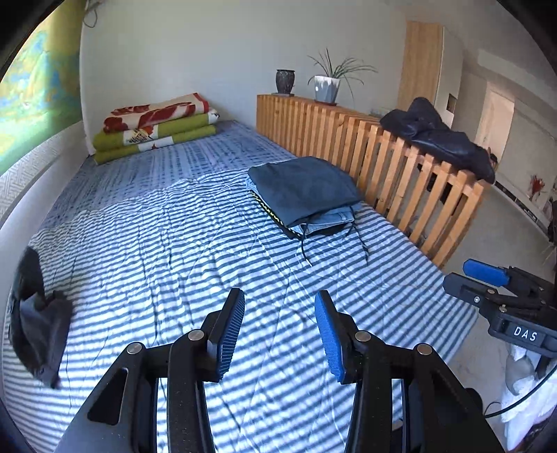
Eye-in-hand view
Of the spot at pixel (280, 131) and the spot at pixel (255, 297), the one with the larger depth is the spot at pixel (280, 131).
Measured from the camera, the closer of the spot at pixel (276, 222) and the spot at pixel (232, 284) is the spot at pixel (232, 284).
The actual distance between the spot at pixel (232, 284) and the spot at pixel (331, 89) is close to 97.6 cm.
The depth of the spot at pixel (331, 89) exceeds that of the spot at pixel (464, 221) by 45.2 cm.
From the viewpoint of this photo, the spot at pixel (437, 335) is 32.3 cm away.
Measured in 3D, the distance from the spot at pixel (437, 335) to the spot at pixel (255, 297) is 39.1 cm.
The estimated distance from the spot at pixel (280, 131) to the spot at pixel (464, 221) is 97.4 cm.
